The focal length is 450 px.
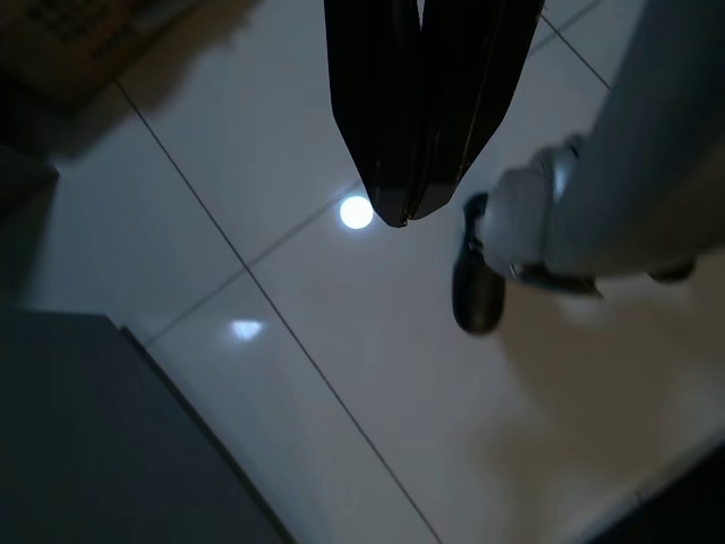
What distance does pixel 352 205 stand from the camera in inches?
26.04

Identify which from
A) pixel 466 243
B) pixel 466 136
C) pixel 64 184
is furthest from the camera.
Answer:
pixel 64 184

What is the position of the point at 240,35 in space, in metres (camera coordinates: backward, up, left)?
(-0.706, 0.386, 0.194)

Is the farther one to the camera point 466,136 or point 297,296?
point 297,296

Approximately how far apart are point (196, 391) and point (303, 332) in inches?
7.05

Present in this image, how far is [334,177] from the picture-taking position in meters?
0.67

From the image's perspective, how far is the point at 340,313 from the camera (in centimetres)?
65.0

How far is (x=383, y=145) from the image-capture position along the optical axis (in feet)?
0.25

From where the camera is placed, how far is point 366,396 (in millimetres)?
636

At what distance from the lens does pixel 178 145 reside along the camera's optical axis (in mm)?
708

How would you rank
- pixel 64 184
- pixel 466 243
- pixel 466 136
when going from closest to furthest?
1. pixel 466 136
2. pixel 466 243
3. pixel 64 184

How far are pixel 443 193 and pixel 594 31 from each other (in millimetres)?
725

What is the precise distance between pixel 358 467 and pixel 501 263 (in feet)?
1.25

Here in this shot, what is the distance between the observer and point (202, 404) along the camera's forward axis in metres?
0.65

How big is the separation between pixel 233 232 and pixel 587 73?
1.851 ft

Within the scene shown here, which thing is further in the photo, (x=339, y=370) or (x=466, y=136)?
(x=339, y=370)

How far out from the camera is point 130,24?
64.9 cm

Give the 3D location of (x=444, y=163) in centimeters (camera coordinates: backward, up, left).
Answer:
(-7.8, 2.0, -1.4)

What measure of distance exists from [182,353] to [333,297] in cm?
24.0

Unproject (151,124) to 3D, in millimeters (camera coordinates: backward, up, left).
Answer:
(-723, 252, 344)

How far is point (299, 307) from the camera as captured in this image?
25.80 inches

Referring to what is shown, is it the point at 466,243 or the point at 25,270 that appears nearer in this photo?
the point at 466,243
